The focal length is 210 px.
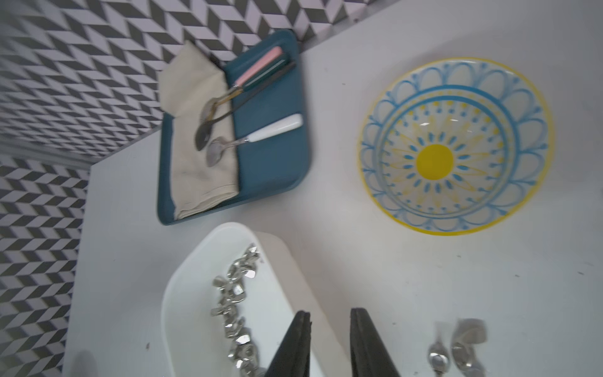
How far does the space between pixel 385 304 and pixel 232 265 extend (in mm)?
187

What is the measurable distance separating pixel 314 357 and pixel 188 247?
0.254 metres

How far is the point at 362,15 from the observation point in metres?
0.257

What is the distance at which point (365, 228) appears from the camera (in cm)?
21.2

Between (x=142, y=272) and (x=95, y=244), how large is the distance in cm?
20.0

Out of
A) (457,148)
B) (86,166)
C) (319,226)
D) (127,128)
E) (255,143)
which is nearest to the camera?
(457,148)

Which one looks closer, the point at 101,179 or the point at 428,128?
the point at 428,128

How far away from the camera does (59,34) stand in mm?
289

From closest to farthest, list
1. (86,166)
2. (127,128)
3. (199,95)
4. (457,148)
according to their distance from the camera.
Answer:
(457,148), (199,95), (127,128), (86,166)

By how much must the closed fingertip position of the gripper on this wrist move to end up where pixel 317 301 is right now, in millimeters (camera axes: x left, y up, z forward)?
(-3, -52, 123)

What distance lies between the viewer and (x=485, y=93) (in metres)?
0.161

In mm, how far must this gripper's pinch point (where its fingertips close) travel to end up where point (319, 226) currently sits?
140

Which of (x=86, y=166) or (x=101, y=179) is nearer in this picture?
(x=101, y=179)

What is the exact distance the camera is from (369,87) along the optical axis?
23.5 cm

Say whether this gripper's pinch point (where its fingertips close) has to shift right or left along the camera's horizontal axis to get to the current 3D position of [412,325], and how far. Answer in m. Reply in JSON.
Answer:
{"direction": "right", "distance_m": 0.084}

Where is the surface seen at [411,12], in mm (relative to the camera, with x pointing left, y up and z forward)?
(-111, 184, 230)

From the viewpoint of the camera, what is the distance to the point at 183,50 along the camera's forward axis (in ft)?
1.022

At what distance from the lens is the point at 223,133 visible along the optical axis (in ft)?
1.021

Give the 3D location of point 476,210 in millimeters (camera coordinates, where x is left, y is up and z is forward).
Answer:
(-127, -11, 161)

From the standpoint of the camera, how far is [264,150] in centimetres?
28.2

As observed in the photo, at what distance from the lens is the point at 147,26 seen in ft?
0.941

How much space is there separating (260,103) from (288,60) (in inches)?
2.58

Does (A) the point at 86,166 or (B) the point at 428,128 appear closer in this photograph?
(B) the point at 428,128

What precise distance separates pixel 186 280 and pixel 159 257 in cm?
14.5

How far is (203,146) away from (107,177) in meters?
0.351

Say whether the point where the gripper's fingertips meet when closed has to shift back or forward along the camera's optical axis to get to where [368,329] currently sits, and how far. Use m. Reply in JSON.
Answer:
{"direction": "back", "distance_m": 0.020}

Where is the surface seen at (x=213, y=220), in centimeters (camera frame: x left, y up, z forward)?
(14.1, -3.7, 30.9)
